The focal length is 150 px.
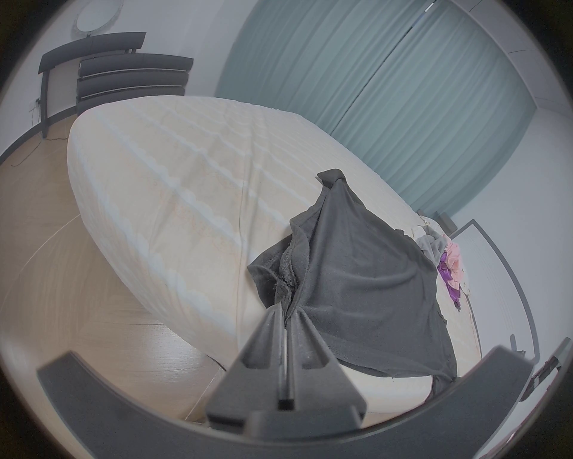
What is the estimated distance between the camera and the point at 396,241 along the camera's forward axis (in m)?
0.361

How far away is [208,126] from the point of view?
0.899 feet

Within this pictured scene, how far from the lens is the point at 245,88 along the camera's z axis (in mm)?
1416

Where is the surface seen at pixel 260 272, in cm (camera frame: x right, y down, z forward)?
(-2.2, 3.9, 13.3)

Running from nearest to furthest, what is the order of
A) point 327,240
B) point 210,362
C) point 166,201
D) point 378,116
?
point 166,201 → point 327,240 → point 210,362 → point 378,116

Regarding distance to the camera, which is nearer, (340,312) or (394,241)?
(340,312)

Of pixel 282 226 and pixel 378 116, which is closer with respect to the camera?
pixel 282 226

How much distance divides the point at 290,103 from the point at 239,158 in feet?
5.451

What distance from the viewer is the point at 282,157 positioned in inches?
13.41

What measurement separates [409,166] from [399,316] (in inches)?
67.04

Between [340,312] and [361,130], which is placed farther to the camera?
[361,130]

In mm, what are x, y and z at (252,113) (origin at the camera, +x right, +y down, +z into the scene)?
(-128, -449, 507)

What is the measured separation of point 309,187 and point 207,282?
26.3 centimetres

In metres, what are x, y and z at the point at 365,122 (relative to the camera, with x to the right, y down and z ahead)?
(0.773, -1.030, 1.218)

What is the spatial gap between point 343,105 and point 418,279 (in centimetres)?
161.3

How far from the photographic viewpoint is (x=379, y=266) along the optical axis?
0.263 meters

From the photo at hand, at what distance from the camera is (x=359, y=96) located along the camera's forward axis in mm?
1093

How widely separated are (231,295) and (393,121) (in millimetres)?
1806

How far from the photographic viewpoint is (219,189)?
18.6cm

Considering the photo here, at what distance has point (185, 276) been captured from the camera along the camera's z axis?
116 millimetres

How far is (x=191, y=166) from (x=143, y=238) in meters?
0.120

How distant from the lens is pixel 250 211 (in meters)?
0.190

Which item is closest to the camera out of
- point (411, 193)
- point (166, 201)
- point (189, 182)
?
point (166, 201)
